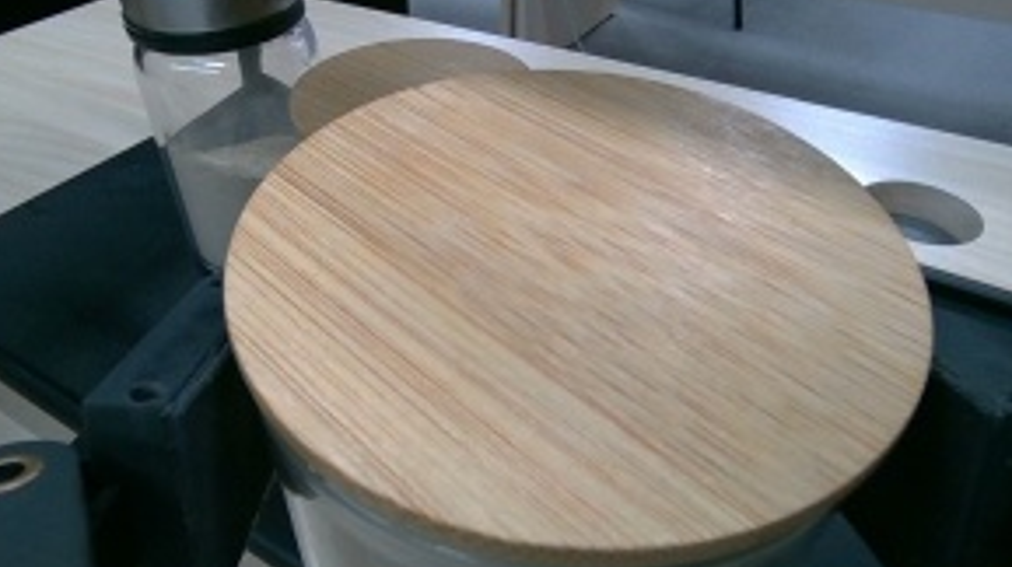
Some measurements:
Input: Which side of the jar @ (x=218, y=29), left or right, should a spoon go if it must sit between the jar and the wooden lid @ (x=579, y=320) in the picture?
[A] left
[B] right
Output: [B] right
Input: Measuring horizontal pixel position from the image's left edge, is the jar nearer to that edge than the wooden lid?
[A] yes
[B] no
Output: [A] yes
